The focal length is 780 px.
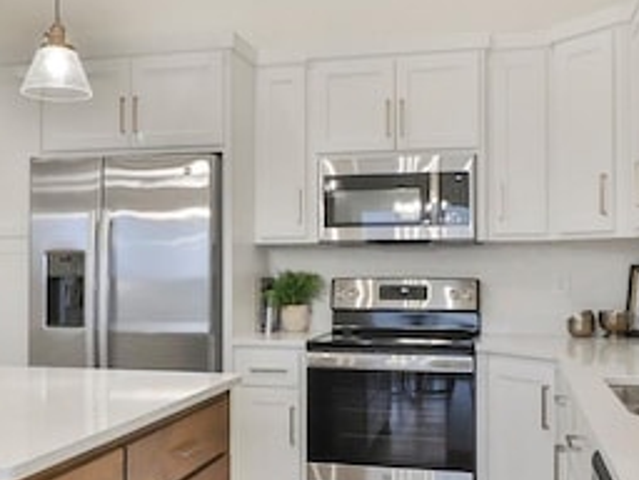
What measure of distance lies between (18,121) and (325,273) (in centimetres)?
175

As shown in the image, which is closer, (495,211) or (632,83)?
(632,83)

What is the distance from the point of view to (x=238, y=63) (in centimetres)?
381

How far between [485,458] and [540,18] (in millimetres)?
2184

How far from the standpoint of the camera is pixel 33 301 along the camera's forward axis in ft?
12.6

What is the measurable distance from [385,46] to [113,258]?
1654mm

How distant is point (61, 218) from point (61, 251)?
0.16 metres

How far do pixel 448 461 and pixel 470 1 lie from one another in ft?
7.56

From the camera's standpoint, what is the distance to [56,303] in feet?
12.6

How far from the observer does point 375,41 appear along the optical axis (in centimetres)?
384

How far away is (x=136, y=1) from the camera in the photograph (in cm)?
456

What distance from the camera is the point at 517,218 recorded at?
369 centimetres

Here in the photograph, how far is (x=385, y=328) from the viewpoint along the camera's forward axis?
4.03 meters

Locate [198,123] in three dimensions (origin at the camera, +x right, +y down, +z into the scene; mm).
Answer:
(-577, -541, 3758)

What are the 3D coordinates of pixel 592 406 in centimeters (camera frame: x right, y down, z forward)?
(67, 41, 190)

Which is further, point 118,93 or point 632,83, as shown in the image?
point 118,93

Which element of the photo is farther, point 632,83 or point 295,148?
point 295,148

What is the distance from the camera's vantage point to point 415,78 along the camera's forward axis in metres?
3.80

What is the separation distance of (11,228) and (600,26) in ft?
9.68

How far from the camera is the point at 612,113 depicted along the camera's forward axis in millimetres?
3401

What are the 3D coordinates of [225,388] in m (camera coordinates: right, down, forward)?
(-0.27, 0.44, 2.25)
